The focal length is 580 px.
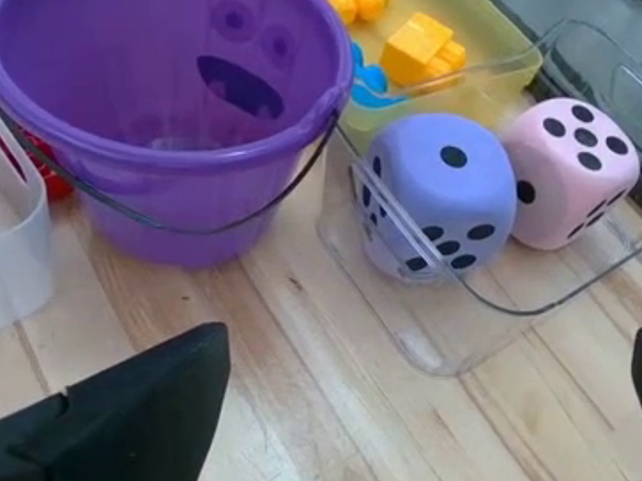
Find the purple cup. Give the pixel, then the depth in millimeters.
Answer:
(160,89), 378 millimeters

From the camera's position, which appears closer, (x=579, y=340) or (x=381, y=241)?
(x=381, y=241)

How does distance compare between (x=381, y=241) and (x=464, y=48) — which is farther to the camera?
(x=464, y=48)

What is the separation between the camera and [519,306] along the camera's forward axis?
386mm

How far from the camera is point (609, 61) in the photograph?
415 millimetres

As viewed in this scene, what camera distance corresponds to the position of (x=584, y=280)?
1.344 feet

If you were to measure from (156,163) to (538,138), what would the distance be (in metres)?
0.25

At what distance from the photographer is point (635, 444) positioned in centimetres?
34.1

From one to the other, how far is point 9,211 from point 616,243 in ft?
1.40

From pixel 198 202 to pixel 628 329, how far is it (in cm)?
31.4

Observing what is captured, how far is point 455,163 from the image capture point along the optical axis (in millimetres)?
333

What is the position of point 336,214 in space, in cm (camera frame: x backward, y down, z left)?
(-39.9, -1.8, -1.2)

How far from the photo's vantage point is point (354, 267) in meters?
0.38

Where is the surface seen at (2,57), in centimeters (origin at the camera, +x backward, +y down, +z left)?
(-25.7, -7.7, 13.3)

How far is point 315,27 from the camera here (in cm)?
31.6

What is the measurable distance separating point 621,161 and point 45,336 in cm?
36.6

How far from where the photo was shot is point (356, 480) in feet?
1.00

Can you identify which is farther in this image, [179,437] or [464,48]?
[464,48]
